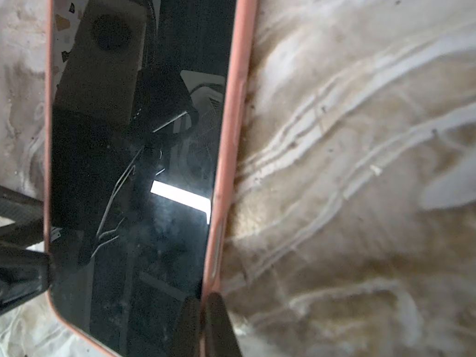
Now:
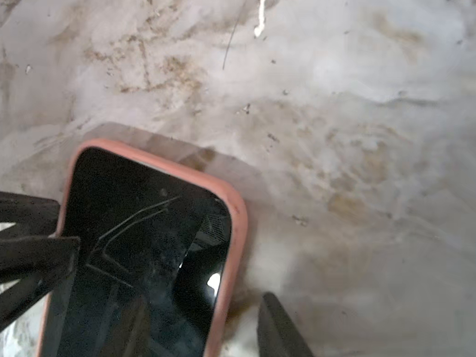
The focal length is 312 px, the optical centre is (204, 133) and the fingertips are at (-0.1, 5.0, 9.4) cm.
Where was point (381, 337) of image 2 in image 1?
[456, 11]
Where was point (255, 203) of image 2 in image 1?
out of view
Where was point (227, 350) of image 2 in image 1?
[253, 108]
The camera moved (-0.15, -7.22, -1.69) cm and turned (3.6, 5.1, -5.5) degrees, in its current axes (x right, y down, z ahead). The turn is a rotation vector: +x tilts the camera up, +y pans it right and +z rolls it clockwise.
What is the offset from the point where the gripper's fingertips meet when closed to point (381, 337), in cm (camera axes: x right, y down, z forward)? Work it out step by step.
Match in image 1: (456, 11)
Lens distortion: small
Corrected for the turn = (456, 11) rotated by (-3.6, -5.1, 5.5) degrees = (417, 61)
Parallax in y = 61 - 337 = -276 px
Pixels from centre = 61 - 133 = -72 px
Depth = (focal length × move down - pixels from centre × move ahead) / parallax = (312 × (-7.22) - (-72) × (-1.69)) / (-276) = (-2252.64 - 121.68) / (-276) = -2374.32 / (-276) = 8.6 cm
Right of the camera ≈ 4.9 cm
Down from the camera ≈ 5.3 cm
From the fingertips = (right, down, depth) - fingertips = (4.9, 5.3, 8.6) - (-0.1, 5.0, 9.4) = (5.0, 0.3, -0.8) cm
Between the fingers? maybe
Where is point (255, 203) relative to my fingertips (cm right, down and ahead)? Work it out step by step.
Match in image 1: out of view, so can't triangulate
Estimated depth ≈ 10.6 cm
Right of the camera ≈ 1.7 cm
Down from the camera ≈ 2.2 cm
From the fingertips = (right, down, depth) - fingertips = (1.7, 2.2, 10.6) - (-0.1, 5.0, 9.4) = (1.8, -2.8, 1.2) cm
Between the fingers? no
